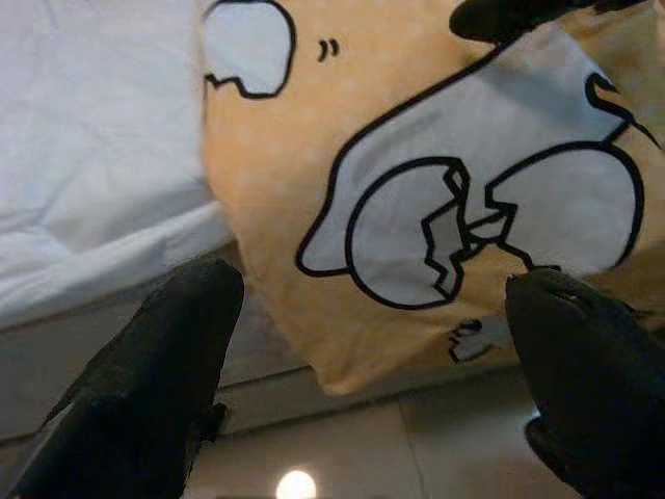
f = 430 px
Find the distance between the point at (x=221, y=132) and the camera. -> The point at (x=221, y=132) sits about 285 millimeters away.
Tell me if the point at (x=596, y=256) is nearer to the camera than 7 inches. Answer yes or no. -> No
